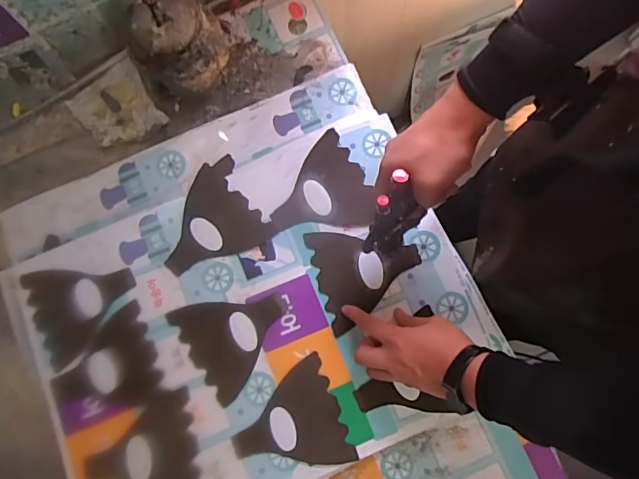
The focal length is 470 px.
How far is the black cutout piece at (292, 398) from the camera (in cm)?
55.8
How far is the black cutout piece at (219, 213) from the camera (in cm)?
59.3
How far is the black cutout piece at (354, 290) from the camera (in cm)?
58.6
